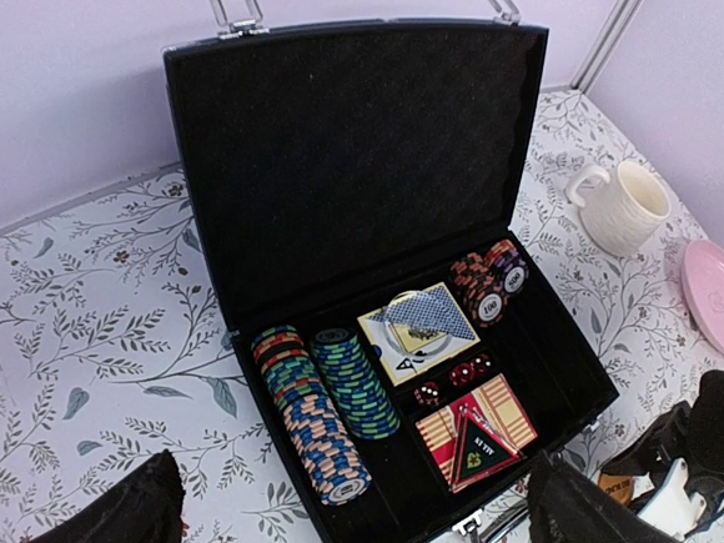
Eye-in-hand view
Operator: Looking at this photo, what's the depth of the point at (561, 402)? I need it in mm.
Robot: I'd estimate 347 millimetres.
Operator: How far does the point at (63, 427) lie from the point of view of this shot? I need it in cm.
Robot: About 27.3 centimetres.
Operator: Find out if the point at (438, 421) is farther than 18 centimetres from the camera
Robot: Yep.
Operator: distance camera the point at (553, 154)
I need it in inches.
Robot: Its depth is about 22.4 inches.
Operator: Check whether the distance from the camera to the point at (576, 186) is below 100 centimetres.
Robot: Yep.
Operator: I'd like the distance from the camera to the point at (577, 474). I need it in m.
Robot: It's about 0.078 metres away.
